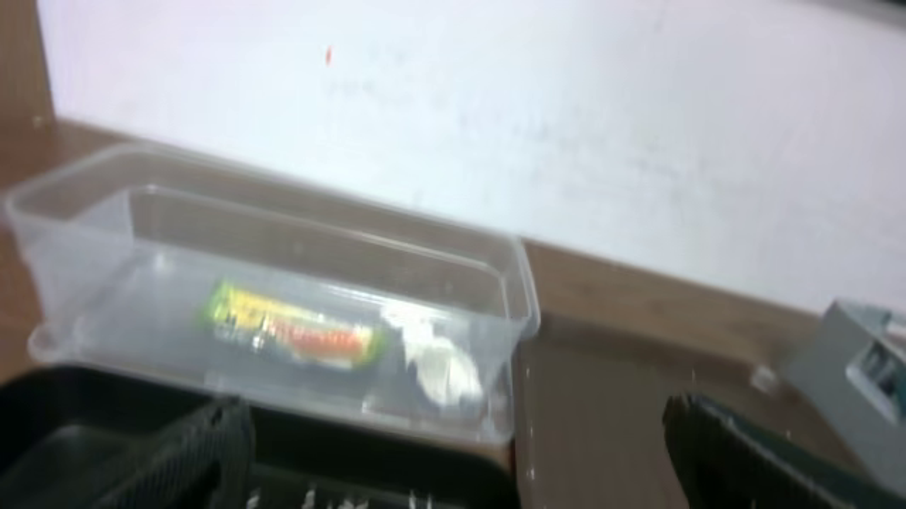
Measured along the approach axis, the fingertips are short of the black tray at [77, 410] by 0.120 metres.
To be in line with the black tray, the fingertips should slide 0.213 metres left.
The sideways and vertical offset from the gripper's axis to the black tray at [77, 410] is 0.213 metres left and 0.119 metres down.
